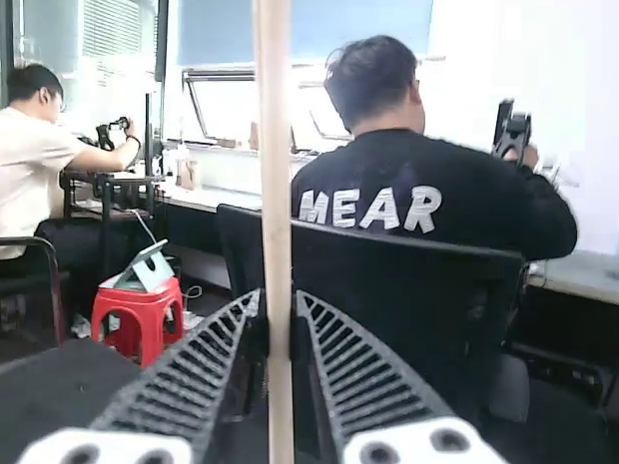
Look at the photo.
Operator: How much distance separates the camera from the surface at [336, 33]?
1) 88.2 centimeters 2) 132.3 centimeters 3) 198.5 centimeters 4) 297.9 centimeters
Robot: 3
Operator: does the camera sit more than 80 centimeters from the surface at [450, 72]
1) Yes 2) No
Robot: 1
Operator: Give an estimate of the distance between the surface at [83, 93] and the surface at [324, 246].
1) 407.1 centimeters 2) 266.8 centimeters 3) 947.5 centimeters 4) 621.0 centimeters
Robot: 2
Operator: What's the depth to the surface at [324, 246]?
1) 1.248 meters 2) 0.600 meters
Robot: 2
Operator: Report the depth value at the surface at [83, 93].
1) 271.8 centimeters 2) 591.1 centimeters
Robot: 1
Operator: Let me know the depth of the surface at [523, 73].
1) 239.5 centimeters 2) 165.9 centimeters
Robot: 2
